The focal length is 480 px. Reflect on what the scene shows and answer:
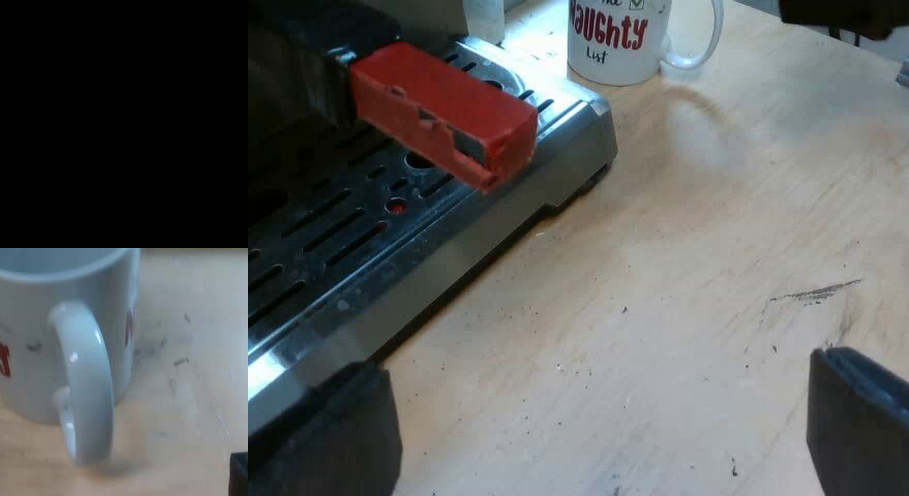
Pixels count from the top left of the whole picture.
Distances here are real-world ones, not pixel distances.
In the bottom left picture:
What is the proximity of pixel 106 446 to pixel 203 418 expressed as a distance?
0.083 meters

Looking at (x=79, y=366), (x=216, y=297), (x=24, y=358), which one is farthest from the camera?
(x=216, y=297)

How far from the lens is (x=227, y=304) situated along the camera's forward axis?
0.319 m

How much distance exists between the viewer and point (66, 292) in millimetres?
188

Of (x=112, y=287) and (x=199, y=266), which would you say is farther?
(x=199, y=266)

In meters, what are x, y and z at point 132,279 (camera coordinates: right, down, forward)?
(0.004, -0.042, 0.218)

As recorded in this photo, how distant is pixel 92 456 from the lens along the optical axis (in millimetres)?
199

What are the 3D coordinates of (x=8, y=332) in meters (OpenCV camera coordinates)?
(-0.049, -0.017, 0.203)

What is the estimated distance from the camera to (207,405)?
267 millimetres

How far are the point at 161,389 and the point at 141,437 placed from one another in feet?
0.113

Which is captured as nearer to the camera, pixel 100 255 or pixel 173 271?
pixel 100 255

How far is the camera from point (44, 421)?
0.251 m

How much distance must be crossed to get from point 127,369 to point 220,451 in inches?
2.53

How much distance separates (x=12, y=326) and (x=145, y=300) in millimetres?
136

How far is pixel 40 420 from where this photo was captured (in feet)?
0.823

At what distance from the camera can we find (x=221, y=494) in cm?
23.4

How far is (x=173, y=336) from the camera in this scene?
29.9 cm
